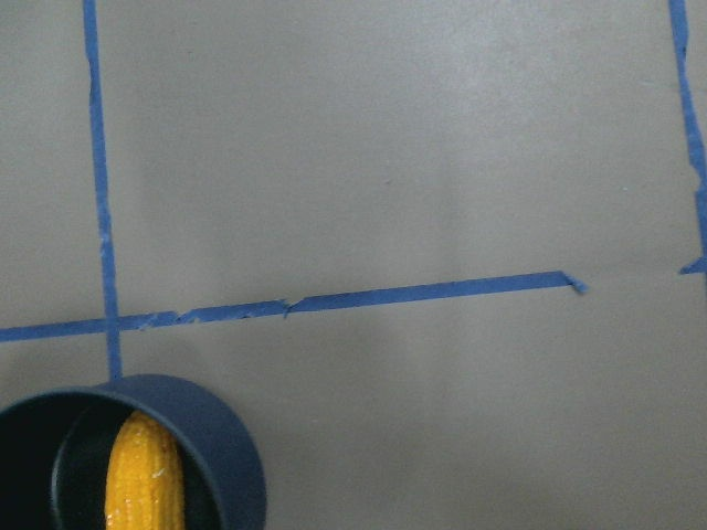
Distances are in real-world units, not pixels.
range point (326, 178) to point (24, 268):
23.3 cm.
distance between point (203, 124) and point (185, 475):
24.5 cm.
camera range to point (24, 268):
37.5 cm.
